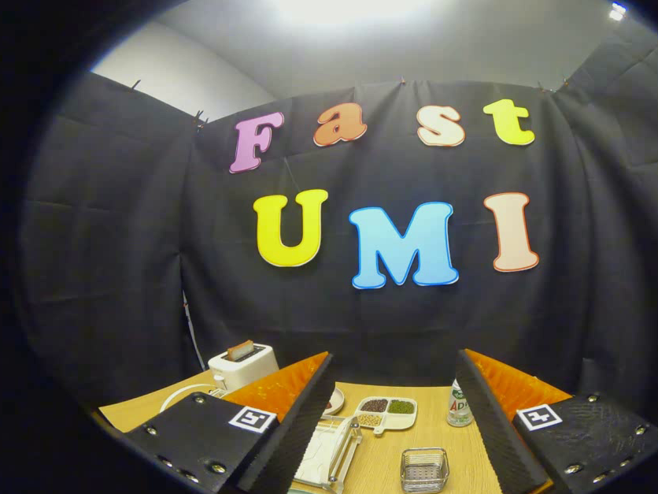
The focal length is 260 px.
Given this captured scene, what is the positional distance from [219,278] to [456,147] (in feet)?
3.551

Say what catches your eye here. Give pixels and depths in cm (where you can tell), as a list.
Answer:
- white dish rack (332,450)
- small round dish (335,401)
- white toaster (244,363): 60.6 cm
- wooden table (432,433): 40.5 cm
- small wire basket (423,470)
- drink can (457,406): 39.4 cm

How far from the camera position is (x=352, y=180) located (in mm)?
878

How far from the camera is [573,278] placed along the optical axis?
0.551 meters

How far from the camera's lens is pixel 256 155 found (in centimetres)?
102.6

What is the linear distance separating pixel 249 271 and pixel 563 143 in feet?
4.415

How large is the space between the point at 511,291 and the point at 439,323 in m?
0.266

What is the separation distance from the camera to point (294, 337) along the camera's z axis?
0.895 meters

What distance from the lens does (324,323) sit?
0.862 metres

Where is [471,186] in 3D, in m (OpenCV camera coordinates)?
(0.456, -0.239, 0.736)

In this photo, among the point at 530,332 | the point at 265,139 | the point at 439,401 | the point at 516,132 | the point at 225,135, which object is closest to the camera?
the point at 439,401

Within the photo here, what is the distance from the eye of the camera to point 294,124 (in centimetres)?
99.6

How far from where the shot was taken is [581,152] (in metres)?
0.544

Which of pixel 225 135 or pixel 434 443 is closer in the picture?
pixel 434 443

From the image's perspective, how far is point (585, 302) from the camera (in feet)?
1.678

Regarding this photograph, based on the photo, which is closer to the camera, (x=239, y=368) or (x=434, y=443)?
(x=434, y=443)

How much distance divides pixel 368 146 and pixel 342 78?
179.7 cm

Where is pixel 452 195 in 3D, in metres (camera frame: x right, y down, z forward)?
(0.392, -0.201, 0.756)
